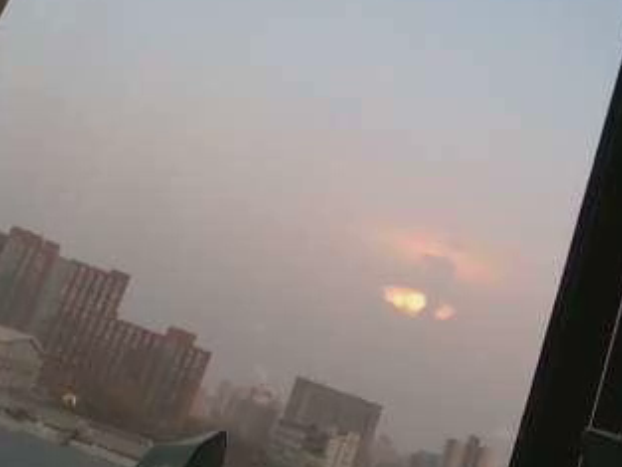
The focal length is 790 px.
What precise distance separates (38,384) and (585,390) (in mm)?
812

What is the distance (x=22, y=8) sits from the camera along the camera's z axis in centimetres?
111.6

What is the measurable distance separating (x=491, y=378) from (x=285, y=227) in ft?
1.288

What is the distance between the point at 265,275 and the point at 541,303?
44.1cm

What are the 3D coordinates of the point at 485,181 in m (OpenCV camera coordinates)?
(0.276, -0.080, 1.233)

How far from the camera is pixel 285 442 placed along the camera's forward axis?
111.6 cm

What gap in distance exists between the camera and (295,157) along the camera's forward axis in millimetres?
1171

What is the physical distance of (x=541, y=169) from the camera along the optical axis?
1256 millimetres

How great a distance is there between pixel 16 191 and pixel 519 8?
2.684ft

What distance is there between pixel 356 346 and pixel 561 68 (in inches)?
22.53

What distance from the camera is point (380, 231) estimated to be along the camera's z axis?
3.890 feet

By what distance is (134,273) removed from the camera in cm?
110.1

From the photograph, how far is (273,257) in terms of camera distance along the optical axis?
1.146m

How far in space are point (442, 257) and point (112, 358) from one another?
1.644ft

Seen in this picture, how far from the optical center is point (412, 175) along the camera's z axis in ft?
3.963

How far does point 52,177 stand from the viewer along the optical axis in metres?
1.096

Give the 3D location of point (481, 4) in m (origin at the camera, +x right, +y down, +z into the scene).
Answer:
(0.275, -0.365, 1.270)

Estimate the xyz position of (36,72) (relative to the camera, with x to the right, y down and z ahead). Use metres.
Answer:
(-0.370, -0.217, 1.109)
